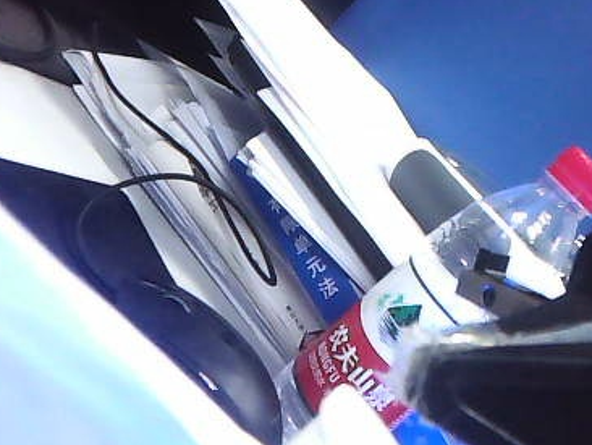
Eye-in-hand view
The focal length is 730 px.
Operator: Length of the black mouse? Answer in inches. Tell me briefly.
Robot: Measured end to end, the black mouse is approximately 4.0 in.
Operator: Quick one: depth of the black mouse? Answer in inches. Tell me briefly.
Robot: The distance between the lens and the black mouse is 13.9 in.
